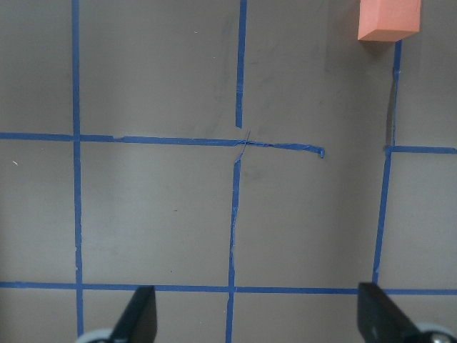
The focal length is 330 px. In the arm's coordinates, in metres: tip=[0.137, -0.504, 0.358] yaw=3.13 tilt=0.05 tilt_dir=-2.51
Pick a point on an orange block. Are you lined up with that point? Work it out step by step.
Orange block: pixel (388, 21)
Going straight down, the gripper lands at: (229, 193)
Gap right in the picture ≈ 0.213 m
Gap up in the picture ≈ 0.232 m
Picture right, in the arm's axes = (cos(yaw), sin(yaw)) = (cos(3.13), sin(3.13)) = (-1.000, 0.012)
Picture up, in the arm's axes = (-sin(yaw), cos(yaw)) = (-0.012, -1.000)
Move = gap right × picture right + gap up × picture up = 0.213 × (-1.000, 0.012) + 0.232 × (-0.012, -1.000) = (-0.216, -0.229) m
Goal = tip + move = (0.137, -0.504) + (-0.216, -0.229) = (-0.079, -0.733) m
Length of the move = √((-0.216)² + (-0.229)²) = 0.315 m
Lined up (within 0.02 m)? 0.315 ≥ 0.02, so no
